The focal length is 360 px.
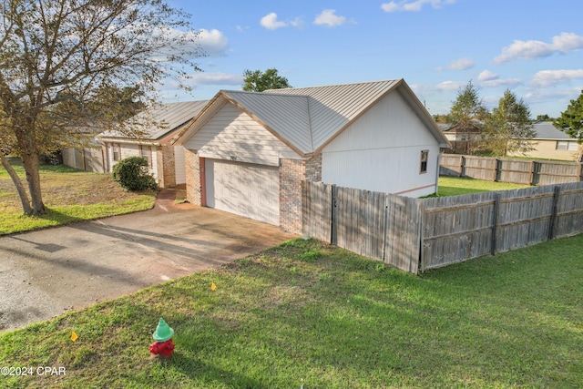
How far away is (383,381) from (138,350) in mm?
3785

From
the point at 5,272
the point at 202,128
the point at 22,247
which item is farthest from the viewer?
the point at 202,128

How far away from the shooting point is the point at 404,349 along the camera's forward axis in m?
5.67

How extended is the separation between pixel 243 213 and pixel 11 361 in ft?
30.7

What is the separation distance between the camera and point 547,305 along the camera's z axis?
7.13 metres

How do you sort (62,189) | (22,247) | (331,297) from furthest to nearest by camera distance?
1. (62,189)
2. (22,247)
3. (331,297)

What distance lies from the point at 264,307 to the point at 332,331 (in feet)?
5.02

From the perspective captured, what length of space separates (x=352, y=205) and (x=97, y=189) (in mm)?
16610

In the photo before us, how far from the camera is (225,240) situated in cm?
1138

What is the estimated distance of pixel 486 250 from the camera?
9766 mm

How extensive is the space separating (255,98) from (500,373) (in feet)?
37.9

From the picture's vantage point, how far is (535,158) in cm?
4169

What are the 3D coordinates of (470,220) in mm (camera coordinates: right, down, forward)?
(4567, 651, 9188)

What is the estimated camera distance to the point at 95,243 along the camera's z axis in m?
11.2

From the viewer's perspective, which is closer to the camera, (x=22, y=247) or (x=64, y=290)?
(x=64, y=290)

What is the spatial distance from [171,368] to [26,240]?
30.5ft

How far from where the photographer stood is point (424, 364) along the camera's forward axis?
209 inches

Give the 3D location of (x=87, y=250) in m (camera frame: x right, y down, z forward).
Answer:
(-6.01, 1.64, 10.63)

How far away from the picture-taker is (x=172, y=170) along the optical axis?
69.1 feet

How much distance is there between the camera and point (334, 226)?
1048 cm

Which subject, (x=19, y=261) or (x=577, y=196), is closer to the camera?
(x=19, y=261)

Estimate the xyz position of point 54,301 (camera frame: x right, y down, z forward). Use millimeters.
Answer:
(-4894, 2217, 7426)

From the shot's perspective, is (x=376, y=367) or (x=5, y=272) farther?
(x=5, y=272)
